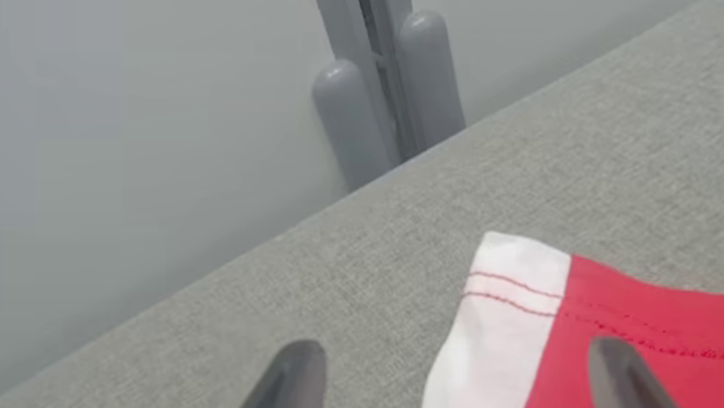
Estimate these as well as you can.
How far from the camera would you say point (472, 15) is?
53.7 centimetres
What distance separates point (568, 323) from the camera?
14.9 centimetres
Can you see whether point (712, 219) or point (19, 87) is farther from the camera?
point (19, 87)
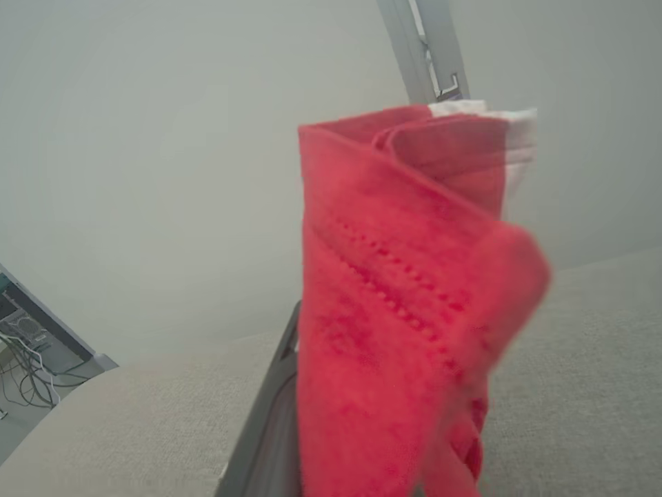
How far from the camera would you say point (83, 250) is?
70.1 centimetres
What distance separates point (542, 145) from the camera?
48.2 centimetres
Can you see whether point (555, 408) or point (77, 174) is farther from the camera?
point (77, 174)
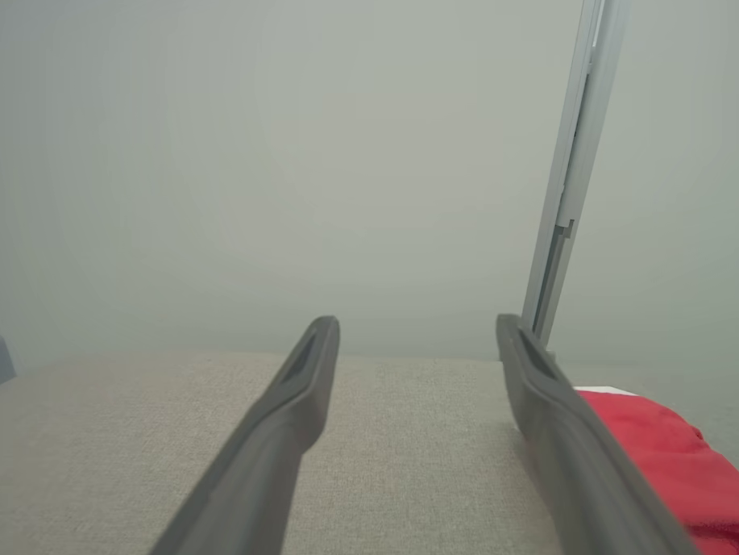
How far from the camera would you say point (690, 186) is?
63.4 centimetres
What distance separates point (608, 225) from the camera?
66.9 centimetres
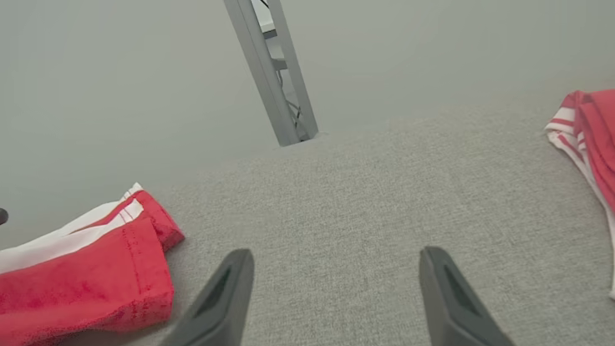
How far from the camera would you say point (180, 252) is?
26.3 centimetres
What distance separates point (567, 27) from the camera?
60.7 centimetres
